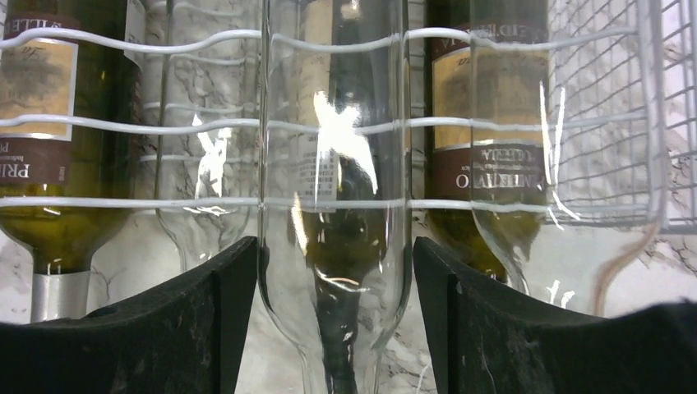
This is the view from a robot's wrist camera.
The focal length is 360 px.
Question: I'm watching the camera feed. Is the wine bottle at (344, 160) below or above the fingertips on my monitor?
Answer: The wine bottle at (344, 160) appears above the fingertips in the shot.

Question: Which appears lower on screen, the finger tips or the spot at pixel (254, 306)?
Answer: The spot at pixel (254, 306) is lower in the photo.

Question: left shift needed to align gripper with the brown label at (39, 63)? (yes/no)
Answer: yes

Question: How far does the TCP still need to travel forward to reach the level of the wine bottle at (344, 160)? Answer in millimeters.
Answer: The wine bottle at (344, 160) is 34 mm ahead.

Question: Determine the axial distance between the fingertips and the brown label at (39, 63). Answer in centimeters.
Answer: Around 11.0 cm forward.

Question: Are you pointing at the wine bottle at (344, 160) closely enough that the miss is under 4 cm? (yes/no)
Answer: yes

